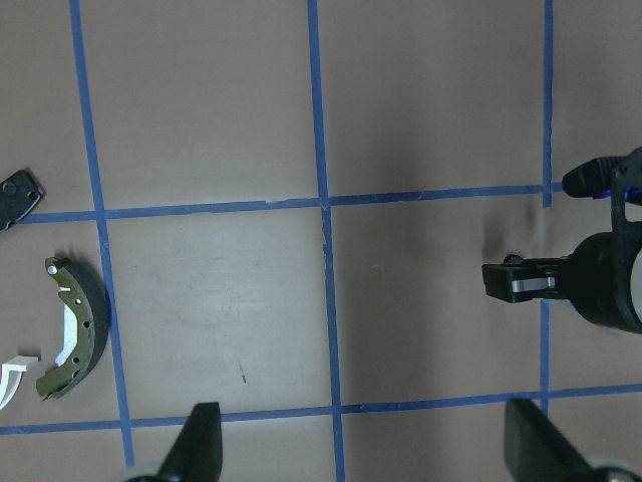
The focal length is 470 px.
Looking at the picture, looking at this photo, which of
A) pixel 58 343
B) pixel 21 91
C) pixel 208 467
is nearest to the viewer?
pixel 208 467

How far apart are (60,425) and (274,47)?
0.475m

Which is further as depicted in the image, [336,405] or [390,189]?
[336,405]

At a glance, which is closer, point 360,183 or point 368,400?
point 360,183

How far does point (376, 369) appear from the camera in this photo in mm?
523

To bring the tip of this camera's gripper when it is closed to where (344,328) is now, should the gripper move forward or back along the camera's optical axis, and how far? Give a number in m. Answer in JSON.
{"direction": "forward", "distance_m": 0.355}

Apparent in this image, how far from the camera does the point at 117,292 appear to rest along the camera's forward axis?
502mm

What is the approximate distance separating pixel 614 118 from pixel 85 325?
0.599 metres

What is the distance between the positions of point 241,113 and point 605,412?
532mm

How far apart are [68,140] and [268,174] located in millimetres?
207

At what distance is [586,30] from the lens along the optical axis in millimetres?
479

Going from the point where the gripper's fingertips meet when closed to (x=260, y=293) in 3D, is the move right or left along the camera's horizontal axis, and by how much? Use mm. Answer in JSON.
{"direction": "left", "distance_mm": 81}

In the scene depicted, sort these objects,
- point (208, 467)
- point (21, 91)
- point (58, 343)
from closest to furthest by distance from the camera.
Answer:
point (208, 467) → point (21, 91) → point (58, 343)

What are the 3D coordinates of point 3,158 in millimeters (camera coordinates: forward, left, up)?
(479, 331, 88)

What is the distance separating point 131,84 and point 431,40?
309 millimetres

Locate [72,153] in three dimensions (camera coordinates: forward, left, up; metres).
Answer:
(0.480, 0.259, 0.093)

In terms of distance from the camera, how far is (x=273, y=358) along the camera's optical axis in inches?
20.39

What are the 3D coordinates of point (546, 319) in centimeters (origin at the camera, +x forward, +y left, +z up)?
(52.1, -24.9, -8.6)

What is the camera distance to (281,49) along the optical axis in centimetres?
47.2

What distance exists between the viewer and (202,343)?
0.513 metres

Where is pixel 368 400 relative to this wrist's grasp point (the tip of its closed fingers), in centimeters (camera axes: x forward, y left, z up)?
(36.7, -3.9, -12.1)

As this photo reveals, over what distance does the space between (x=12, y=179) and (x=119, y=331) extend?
0.628ft

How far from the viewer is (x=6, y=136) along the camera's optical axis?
18.75 inches

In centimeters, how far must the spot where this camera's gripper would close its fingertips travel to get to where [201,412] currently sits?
5.4

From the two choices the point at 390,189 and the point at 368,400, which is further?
the point at 368,400

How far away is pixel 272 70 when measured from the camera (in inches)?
18.68

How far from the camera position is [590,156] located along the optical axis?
1.629 ft
